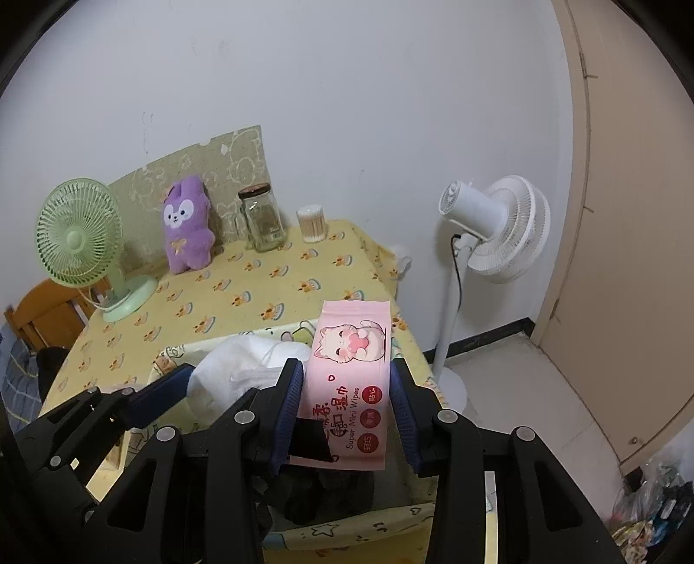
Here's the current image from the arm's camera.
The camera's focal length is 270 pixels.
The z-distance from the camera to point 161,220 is fifty-six centimetres.
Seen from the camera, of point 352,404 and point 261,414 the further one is point 352,404.
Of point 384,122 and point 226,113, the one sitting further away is point 384,122.
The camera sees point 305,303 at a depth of thirty-nine centimetres.
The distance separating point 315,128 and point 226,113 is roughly twenty-two centimetres.
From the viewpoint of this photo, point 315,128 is fifty-three centimetres away.
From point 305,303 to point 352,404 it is twenty-nine centimetres.
